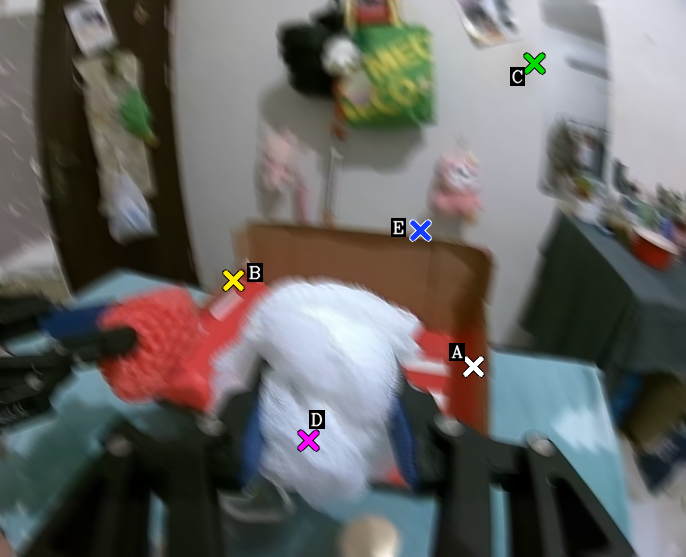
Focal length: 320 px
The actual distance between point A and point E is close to 39 inches.
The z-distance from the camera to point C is 31 inches.
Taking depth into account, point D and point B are 15 inches apart.
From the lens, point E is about 49 inches away.
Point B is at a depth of 17 inches.
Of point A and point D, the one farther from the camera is point A.
